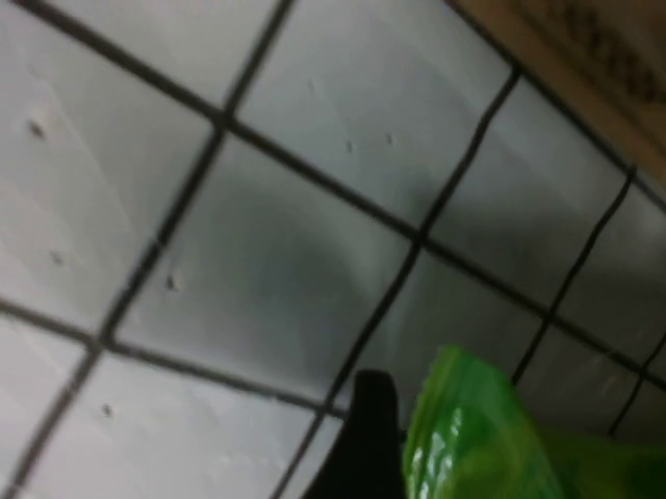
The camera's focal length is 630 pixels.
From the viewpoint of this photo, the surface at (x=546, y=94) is 14 cm away.
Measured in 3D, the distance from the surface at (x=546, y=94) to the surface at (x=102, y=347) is 11 cm.
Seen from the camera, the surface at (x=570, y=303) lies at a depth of 17 cm.
